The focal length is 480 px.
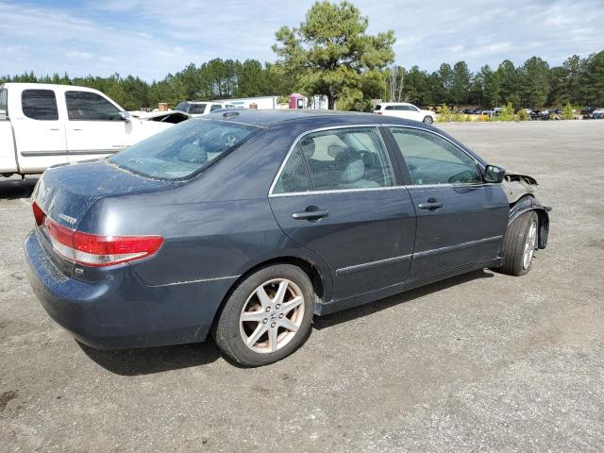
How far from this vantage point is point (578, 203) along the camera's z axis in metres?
8.53

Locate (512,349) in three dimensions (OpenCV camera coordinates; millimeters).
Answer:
(1457, 851, 3342)

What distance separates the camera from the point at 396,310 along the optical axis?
3947 millimetres

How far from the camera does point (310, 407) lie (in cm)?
265

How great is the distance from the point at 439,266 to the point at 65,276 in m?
2.72

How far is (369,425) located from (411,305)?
168 centimetres

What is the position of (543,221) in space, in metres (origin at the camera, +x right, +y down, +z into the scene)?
(2.49, -0.05, 4.99)

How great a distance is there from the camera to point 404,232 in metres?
3.54

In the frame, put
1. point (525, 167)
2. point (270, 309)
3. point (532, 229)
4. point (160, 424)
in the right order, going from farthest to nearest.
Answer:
point (525, 167), point (532, 229), point (270, 309), point (160, 424)

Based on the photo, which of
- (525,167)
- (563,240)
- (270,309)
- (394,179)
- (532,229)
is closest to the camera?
(270,309)

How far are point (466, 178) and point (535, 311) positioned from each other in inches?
48.5

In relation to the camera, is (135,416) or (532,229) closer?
(135,416)

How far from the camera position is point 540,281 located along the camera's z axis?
469 cm

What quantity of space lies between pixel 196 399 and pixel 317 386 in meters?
0.69

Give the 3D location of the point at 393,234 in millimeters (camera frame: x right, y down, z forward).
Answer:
(653, 58, 3471)

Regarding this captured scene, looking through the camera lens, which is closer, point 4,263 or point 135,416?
point 135,416

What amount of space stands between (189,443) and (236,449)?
24cm

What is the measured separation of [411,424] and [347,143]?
74.9 inches

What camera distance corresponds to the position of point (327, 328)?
359 cm

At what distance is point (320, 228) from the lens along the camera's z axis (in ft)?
10.0

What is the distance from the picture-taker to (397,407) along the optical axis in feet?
8.75

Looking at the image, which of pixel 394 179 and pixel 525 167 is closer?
pixel 394 179

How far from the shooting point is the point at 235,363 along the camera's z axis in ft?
10.0
